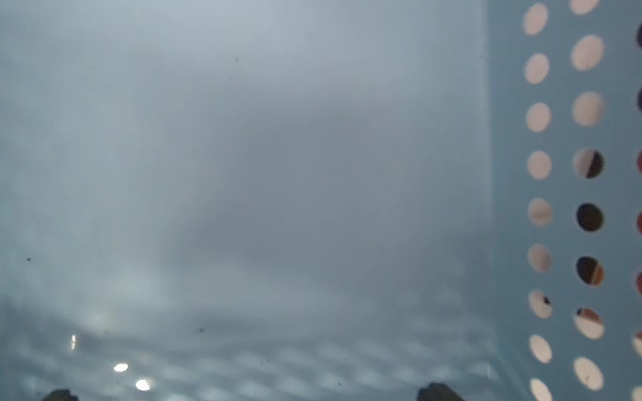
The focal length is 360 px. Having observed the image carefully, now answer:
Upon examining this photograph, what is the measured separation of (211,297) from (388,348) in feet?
0.240

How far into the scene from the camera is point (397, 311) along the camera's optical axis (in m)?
0.152

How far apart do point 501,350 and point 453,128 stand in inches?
3.41

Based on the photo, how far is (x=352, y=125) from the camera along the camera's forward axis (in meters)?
0.143

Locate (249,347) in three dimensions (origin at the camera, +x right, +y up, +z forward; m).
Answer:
(-0.029, -0.053, 0.137)

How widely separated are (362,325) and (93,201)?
0.370ft

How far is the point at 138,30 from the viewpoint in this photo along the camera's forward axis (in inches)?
4.72

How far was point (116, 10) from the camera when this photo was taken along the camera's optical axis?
11.8 cm

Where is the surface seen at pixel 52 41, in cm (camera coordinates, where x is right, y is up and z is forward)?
(-9.6, 5.4, 11.2)

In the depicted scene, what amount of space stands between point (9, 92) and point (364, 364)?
6.49 inches

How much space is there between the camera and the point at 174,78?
12.4cm

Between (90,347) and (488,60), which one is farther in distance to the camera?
(488,60)

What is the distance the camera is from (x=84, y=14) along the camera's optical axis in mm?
115

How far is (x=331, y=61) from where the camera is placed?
140mm

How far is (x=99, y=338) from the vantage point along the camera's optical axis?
4.77 inches

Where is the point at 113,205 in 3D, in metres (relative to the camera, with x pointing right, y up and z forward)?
(-0.077, -0.002, 0.120)

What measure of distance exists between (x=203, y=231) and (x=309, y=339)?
0.057m

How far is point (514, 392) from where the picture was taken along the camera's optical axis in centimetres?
16.8

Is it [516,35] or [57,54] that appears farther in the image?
[516,35]

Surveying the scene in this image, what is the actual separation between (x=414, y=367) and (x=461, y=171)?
7.5 centimetres

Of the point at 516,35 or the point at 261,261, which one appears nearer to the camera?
the point at 261,261
